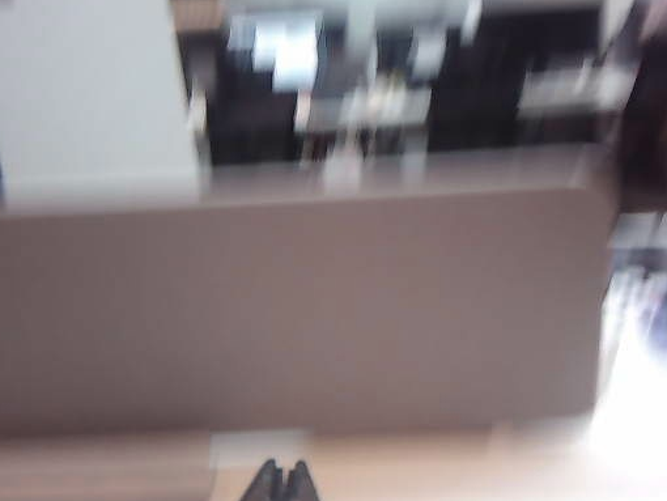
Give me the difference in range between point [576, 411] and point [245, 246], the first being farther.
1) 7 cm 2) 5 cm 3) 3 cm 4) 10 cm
4)
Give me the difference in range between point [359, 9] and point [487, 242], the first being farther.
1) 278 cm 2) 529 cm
1)
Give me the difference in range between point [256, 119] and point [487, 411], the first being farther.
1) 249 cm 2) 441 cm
1)
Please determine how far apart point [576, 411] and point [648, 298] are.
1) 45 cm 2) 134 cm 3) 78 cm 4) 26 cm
1)
